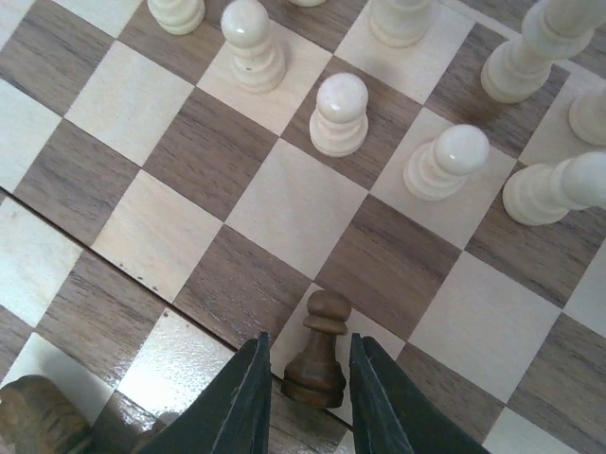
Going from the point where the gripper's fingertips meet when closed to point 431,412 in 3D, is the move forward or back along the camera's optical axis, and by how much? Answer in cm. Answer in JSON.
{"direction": "back", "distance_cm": 3.9}

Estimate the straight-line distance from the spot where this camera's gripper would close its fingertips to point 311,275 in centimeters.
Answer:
2.2

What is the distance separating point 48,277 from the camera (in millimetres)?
110

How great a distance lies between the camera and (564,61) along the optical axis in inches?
4.14

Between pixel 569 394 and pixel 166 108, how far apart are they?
13.9 cm

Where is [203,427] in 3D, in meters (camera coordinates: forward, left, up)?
(0.054, 0.014, -0.029)

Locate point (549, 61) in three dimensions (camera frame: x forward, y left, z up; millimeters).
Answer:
(90, -61, 41)

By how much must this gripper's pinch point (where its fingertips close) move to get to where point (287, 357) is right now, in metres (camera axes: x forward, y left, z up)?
(0.008, 0.006, -0.003)

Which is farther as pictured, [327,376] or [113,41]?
[113,41]

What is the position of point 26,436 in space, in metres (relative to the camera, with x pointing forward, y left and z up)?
(0.093, 0.069, -0.053)

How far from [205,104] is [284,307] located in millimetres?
65

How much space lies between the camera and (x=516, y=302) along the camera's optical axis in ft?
0.329

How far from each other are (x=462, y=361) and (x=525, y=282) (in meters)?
0.028

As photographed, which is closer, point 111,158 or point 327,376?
point 327,376

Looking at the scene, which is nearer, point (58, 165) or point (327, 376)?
point (327, 376)

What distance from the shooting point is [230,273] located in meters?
0.106

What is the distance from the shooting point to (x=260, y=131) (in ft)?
0.358

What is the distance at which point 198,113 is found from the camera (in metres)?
0.111

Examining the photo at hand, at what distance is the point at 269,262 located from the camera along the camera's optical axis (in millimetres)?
106

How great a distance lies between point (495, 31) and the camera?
0.351ft

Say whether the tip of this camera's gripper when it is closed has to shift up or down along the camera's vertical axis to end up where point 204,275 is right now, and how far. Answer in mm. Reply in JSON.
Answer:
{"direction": "up", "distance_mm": 20}

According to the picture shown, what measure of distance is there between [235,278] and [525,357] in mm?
82

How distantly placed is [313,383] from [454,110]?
85 mm

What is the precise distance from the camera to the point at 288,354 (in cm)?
10.3
